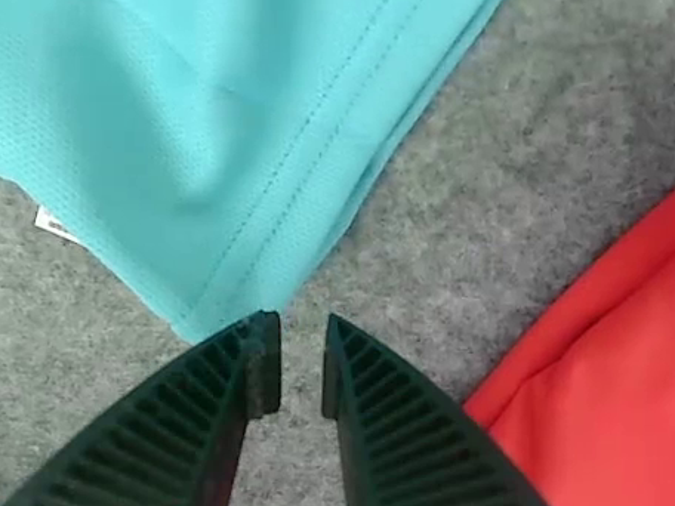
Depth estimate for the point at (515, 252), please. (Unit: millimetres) Maybe 184 millimetres.
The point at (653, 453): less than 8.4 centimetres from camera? No.
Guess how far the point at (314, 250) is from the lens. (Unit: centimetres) That's 16.9 centimetres.
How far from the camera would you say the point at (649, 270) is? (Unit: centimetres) Maybe 17.1 centimetres.
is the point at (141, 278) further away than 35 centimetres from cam No.
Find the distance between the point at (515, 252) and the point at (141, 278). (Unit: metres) The distance is about 0.099 metres.
